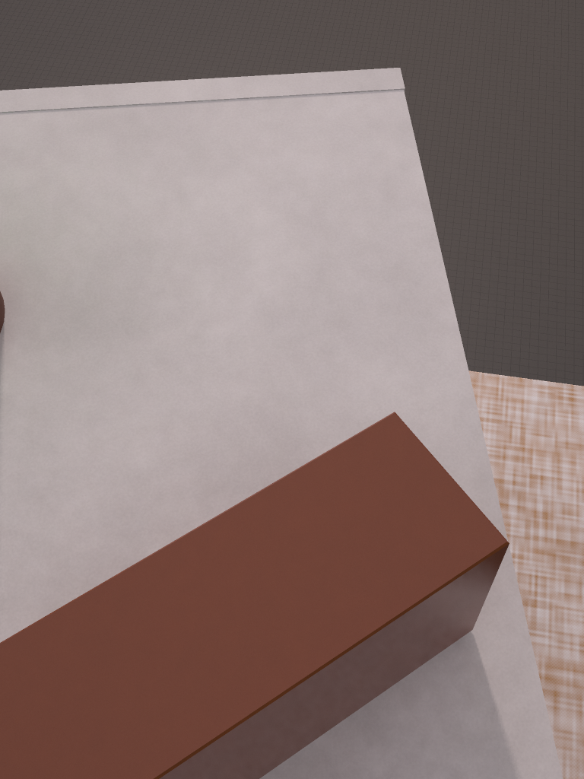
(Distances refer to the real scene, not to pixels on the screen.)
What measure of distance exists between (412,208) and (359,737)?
0.611 feet

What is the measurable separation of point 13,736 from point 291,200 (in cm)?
21.6

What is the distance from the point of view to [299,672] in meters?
0.187

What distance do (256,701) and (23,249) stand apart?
0.200m

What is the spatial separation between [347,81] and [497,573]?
215mm

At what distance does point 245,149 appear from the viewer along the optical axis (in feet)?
1.164

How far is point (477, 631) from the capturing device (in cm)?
24.7

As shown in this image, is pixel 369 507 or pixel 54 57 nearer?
pixel 369 507

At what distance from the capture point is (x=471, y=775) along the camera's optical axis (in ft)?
0.744

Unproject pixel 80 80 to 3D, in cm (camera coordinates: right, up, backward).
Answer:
(-43.8, 64.2, -193.5)

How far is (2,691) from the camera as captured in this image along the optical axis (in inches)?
7.30

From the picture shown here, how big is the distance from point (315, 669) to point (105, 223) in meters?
0.199

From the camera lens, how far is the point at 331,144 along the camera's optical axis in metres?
0.356

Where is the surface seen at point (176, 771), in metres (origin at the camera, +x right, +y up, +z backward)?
(-0.022, -0.073, -0.179)

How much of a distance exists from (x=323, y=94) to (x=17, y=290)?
0.147 m

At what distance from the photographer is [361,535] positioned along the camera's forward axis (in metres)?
0.204

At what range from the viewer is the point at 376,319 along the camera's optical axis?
30.8cm

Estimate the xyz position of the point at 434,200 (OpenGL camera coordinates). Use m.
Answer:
(0.264, 0.350, -1.728)

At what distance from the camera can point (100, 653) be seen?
0.189m

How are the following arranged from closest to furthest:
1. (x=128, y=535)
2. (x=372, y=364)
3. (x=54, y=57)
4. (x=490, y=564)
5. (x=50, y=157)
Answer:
(x=490, y=564)
(x=128, y=535)
(x=372, y=364)
(x=50, y=157)
(x=54, y=57)

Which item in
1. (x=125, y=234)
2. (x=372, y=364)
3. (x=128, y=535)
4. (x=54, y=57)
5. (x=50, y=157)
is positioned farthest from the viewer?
(x=54, y=57)

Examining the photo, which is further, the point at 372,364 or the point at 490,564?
the point at 372,364
